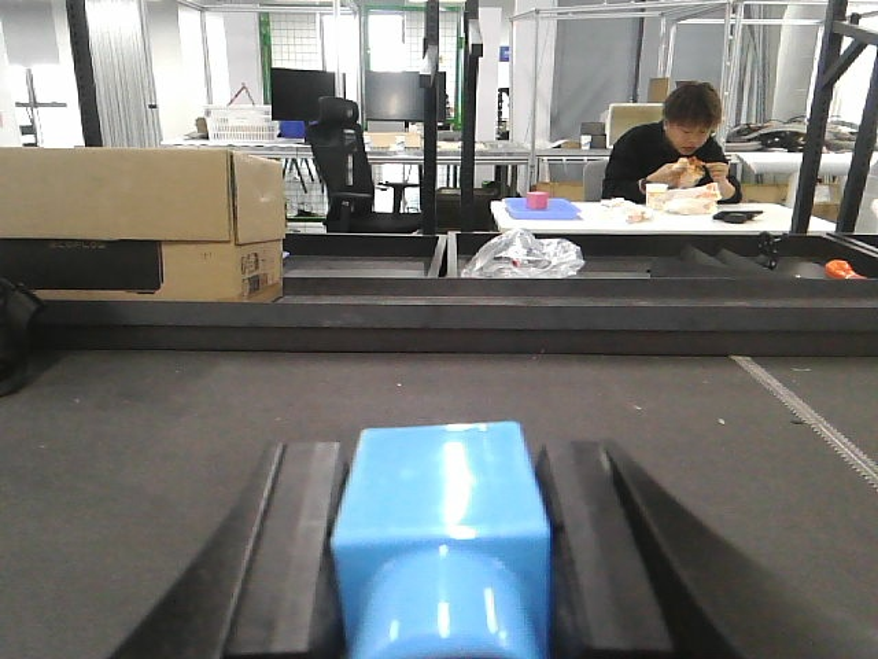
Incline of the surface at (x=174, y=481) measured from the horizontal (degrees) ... 0
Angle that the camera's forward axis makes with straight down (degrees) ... 69
